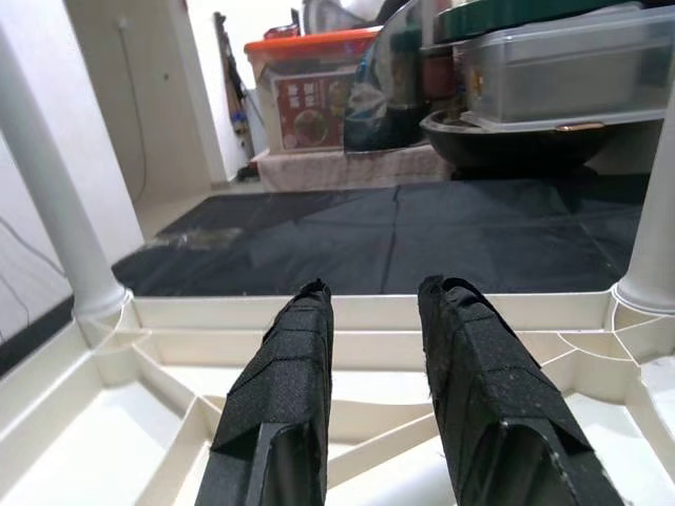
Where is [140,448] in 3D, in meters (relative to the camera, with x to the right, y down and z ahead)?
(-0.135, 0.136, 0.286)

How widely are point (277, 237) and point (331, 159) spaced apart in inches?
21.70

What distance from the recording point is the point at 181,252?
591 mm

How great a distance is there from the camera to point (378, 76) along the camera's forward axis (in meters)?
1.04

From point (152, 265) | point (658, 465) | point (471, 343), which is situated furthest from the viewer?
point (152, 265)

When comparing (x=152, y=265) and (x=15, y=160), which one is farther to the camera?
(x=152, y=265)

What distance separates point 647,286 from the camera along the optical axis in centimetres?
31.3

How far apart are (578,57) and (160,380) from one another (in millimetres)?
708

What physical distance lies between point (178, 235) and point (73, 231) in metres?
0.28

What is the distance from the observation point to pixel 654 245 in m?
0.31

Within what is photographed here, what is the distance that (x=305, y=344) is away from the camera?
0.07m

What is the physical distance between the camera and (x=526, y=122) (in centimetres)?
68.3

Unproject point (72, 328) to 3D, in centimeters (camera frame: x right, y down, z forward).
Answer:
(-24.3, 7.4, 38.3)

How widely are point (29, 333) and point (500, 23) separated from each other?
0.78m

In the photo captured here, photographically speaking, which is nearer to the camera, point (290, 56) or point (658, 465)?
point (658, 465)

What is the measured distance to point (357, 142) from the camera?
1.10 meters

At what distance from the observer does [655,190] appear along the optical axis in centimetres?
29.5

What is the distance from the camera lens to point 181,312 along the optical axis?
39.3cm

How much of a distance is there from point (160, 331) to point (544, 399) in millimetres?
358

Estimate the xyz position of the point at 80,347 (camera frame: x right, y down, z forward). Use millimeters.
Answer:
(-238, 92, 388)

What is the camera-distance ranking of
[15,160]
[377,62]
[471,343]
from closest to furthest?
[471,343] → [15,160] → [377,62]

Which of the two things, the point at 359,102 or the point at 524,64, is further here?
the point at 359,102

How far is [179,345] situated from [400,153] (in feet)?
2.74
